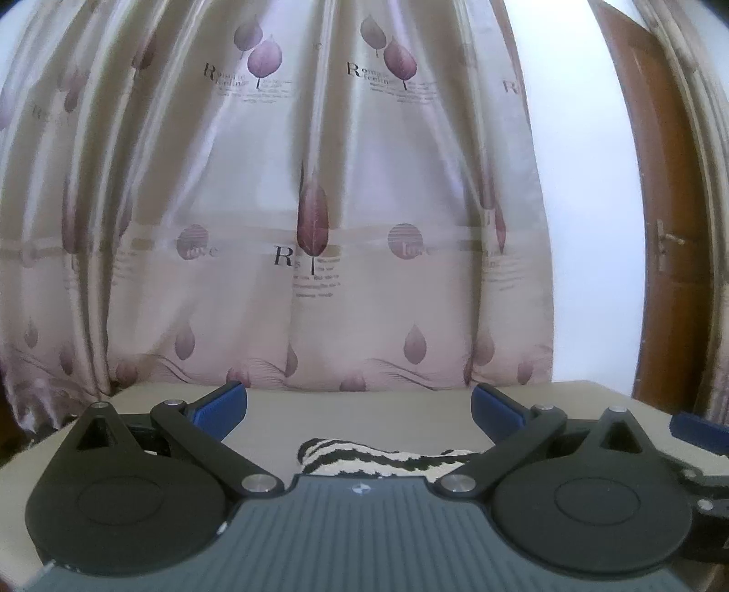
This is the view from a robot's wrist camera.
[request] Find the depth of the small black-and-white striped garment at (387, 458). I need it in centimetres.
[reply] 29.9 centimetres
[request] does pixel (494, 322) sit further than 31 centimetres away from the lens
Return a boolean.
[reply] true
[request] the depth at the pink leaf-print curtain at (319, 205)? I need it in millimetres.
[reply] 593 millimetres
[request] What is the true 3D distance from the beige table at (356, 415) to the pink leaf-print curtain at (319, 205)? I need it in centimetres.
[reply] 38.6 centimetres
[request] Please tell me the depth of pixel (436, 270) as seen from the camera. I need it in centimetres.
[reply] 70.4 centimetres
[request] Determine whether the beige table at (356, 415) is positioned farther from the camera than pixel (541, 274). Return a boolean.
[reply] false
